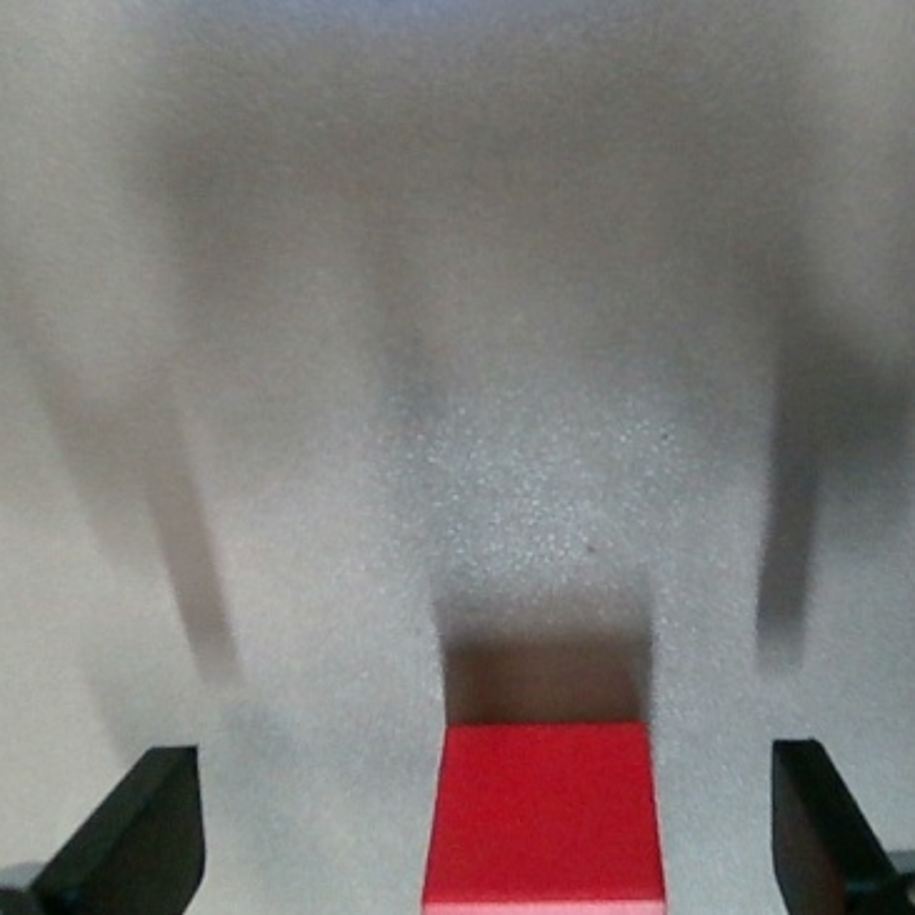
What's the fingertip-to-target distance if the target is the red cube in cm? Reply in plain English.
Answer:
Straight-line range from the fingertips to the red cube: 3.0 cm.
